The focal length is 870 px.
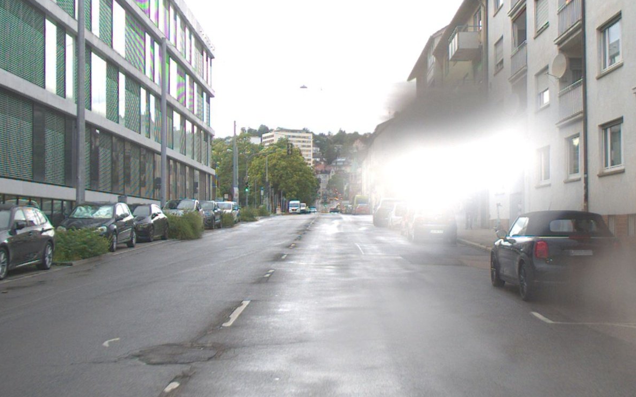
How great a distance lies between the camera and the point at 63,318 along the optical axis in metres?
11.6

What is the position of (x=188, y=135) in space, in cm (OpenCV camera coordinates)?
(-1034, -480, 7006)

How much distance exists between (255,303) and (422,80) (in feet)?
206

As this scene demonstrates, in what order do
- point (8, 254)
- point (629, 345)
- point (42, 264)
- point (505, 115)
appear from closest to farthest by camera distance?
1. point (629, 345)
2. point (8, 254)
3. point (42, 264)
4. point (505, 115)

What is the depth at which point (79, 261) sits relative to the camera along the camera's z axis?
2215 centimetres

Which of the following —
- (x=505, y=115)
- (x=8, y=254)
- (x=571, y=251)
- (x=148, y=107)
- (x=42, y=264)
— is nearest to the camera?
(x=571, y=251)

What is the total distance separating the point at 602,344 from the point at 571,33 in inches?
799

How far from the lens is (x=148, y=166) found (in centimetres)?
5551

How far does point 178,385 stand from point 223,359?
4.20 feet

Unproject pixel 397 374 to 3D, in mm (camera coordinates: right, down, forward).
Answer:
(702, 1484, 7649)

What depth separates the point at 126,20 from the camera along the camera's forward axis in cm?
4997

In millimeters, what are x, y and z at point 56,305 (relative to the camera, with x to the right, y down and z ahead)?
(-3839, 1506, 12939)

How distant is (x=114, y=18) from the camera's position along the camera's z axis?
47.1 metres

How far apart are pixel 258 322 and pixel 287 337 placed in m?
1.26

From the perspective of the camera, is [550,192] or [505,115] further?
[505,115]

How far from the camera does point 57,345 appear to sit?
9346mm

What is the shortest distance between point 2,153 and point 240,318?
74.3 feet

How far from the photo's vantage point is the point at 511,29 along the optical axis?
37.6 metres

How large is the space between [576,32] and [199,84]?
52565mm

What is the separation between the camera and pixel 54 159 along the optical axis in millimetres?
36982

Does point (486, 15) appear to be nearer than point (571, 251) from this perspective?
No

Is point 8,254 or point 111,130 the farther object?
point 111,130

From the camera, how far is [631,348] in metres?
9.12
